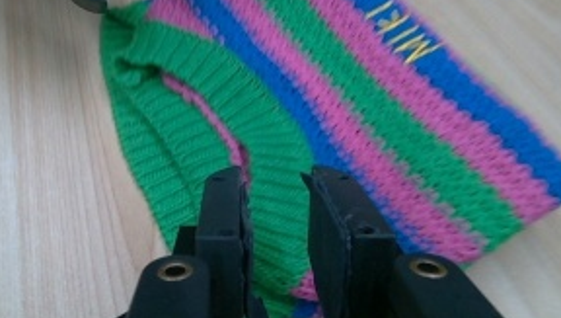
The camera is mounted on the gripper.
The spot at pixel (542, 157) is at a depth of 0.17m.
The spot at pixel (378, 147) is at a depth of 0.17m.
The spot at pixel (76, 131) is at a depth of 0.16m.
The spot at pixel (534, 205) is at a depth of 0.15m.
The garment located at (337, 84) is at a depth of 0.19m.
